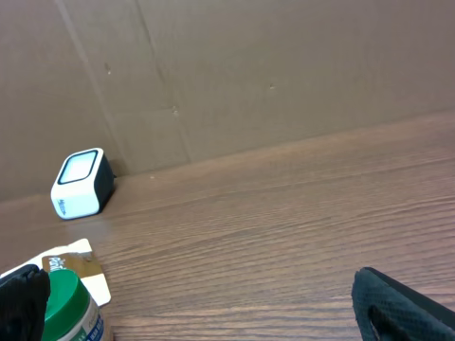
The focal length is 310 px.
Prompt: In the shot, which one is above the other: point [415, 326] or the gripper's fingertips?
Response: the gripper's fingertips

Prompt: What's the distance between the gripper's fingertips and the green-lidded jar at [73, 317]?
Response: approx. 8.4 in

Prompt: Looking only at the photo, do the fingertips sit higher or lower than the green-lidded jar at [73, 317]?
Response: higher

